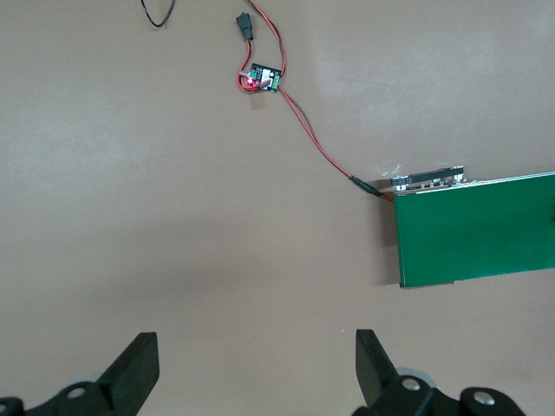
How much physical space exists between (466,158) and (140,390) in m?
0.587

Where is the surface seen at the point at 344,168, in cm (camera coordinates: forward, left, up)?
(56.9, -10.9, 7.3)

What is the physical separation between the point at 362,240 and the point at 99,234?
1.535ft

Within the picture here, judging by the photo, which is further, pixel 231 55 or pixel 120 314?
pixel 120 314

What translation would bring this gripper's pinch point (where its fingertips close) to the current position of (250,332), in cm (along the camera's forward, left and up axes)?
(46.1, 4.6, -16.3)

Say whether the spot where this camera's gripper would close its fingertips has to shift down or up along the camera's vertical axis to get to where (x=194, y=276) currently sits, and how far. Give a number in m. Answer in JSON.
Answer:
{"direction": "down", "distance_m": 0.054}

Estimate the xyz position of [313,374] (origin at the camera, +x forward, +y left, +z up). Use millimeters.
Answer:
(639, -64, -312)

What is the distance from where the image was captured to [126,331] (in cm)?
63.1

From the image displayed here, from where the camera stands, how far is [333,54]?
21.11 inches

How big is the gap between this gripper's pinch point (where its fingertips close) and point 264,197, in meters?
0.426

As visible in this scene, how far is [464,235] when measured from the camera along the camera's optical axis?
51.2 cm

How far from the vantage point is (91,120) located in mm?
563

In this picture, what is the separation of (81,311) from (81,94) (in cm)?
39.1

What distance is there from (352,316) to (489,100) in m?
0.434

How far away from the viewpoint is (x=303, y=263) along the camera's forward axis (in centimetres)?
60.0

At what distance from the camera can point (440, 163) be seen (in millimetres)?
563

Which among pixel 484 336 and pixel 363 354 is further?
pixel 484 336

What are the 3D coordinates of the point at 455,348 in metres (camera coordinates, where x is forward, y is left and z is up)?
(0.623, -0.328, -0.256)

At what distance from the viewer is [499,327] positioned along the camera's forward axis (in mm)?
613

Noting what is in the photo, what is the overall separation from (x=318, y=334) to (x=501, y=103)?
505 mm

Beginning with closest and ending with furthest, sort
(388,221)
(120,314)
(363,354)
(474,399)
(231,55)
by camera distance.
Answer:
(474,399) < (363,354) < (231,55) < (388,221) < (120,314)

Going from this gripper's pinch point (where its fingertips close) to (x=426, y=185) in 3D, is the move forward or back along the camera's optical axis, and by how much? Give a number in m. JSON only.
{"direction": "forward", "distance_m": 0.352}

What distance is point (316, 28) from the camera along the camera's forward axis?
0.530 m

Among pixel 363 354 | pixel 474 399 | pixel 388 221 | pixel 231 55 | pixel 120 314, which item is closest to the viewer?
pixel 474 399

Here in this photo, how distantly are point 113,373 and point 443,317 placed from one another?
0.628 meters

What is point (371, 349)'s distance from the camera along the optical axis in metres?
0.128
